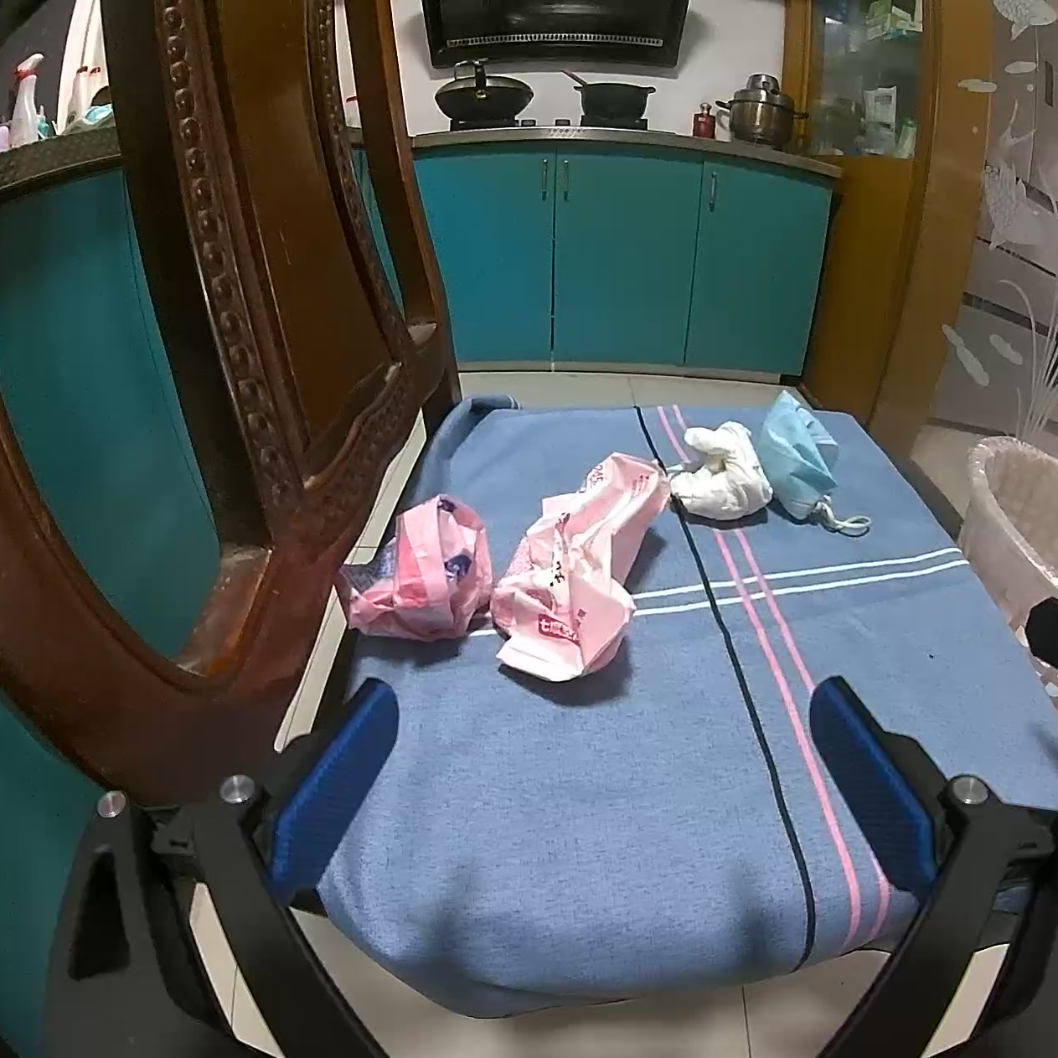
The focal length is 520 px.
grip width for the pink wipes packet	61mm
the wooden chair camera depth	137mm
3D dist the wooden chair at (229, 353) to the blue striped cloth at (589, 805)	222mm
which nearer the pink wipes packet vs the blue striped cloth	The blue striped cloth
